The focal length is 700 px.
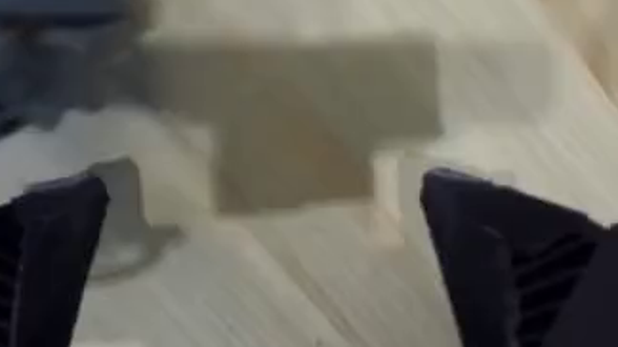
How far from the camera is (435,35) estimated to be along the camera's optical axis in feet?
0.85

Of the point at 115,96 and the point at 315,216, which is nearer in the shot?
the point at 115,96

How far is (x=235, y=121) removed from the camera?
251 millimetres

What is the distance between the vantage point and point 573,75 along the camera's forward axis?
270mm

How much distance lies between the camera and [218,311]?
0.867 ft

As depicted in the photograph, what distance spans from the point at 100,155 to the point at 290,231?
76 mm

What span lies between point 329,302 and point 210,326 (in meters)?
0.05

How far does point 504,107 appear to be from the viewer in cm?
26.8

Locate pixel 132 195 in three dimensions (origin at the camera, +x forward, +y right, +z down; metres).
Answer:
(0.250, -0.064, 0.008)

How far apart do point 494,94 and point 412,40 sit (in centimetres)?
3.8

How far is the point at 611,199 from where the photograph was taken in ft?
0.93

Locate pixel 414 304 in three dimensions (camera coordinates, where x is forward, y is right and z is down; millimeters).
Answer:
(277, 41, 51)

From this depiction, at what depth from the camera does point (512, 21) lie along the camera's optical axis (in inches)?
10.31

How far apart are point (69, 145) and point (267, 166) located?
2.82 inches

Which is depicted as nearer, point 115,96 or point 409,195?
point 115,96

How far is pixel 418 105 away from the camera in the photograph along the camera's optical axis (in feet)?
0.86

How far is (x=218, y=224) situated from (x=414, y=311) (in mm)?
84

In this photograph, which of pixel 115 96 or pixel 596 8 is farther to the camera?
pixel 596 8

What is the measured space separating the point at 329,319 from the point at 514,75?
0.12 metres

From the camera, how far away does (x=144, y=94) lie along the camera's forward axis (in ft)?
0.80

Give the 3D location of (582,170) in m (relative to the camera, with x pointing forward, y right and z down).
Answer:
(0.278, 0.105, -0.001)
